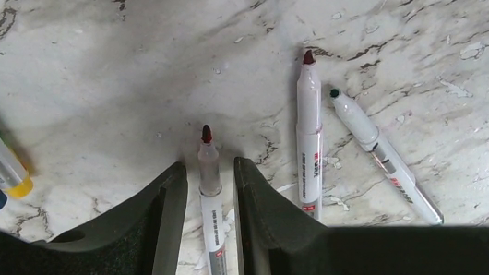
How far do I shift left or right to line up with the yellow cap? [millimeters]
left by 68
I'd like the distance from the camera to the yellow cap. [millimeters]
131
